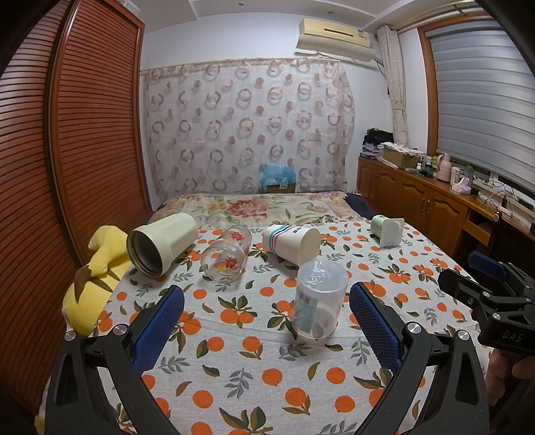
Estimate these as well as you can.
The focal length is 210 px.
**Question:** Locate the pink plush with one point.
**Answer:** not visible

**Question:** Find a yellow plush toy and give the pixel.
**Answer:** (97, 281)

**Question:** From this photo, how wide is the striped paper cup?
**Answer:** about 0.062 m

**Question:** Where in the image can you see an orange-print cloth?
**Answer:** (254, 351)

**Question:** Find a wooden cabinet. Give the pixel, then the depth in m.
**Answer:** (434, 201), 1.132 m

